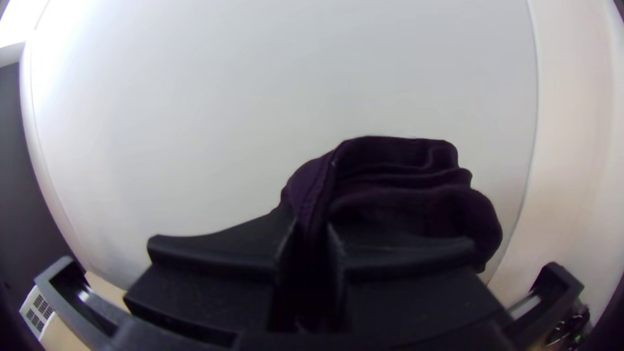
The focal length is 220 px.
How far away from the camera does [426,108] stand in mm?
321

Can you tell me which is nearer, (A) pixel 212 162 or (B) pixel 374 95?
(B) pixel 374 95

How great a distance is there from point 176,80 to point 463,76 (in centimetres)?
49.2

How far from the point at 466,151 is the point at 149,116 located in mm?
607

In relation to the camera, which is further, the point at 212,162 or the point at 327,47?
the point at 212,162

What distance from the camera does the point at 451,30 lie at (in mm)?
275

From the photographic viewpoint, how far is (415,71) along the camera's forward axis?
304mm

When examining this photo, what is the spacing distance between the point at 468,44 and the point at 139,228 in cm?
86.9

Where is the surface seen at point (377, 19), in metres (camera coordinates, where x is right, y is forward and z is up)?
(0.097, 0.283, 0.193)

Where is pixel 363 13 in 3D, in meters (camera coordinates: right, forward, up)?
(0.075, 0.281, 0.201)

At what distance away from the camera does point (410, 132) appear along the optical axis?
336mm

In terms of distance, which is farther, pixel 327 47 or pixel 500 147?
pixel 500 147

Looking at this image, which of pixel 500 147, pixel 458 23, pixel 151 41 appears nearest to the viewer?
pixel 458 23

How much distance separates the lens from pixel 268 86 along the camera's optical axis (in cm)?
32.6

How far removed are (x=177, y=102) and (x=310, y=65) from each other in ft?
0.790

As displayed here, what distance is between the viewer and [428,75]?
11.99 inches

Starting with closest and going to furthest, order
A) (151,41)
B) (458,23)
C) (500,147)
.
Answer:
1. (458,23)
2. (151,41)
3. (500,147)

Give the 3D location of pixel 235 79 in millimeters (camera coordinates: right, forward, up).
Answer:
(-120, 324, 109)

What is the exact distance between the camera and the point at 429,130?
33.2cm

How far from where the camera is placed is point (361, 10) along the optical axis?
0.919 ft

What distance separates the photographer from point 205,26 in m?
0.296

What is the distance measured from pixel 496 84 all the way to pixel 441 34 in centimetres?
15.0

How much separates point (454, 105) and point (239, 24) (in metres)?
0.372
